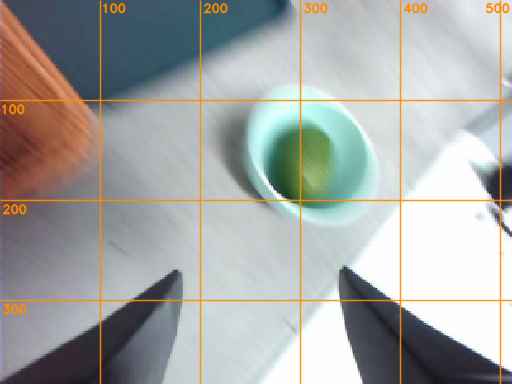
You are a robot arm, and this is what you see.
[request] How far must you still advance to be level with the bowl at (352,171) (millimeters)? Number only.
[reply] 224
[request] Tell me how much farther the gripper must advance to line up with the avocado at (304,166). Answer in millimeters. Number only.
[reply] 198
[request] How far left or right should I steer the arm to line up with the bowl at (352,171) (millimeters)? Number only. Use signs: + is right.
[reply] +84
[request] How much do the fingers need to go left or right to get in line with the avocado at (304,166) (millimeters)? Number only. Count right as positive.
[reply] +36
